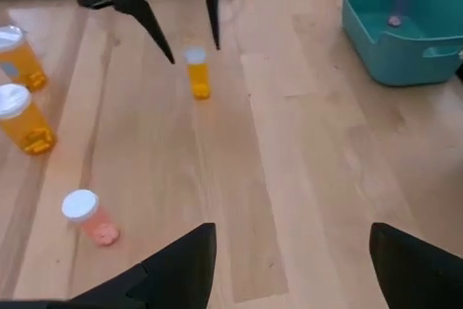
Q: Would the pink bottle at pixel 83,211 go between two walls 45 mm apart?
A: Yes.
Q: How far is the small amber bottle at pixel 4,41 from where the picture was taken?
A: 370 mm.
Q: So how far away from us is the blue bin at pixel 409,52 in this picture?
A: 379 mm.
